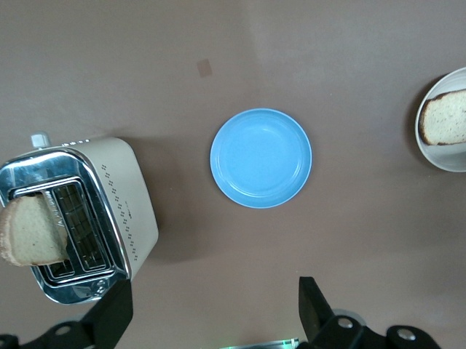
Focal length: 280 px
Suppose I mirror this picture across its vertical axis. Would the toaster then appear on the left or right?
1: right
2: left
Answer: 1
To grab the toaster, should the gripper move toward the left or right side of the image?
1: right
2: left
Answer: 2
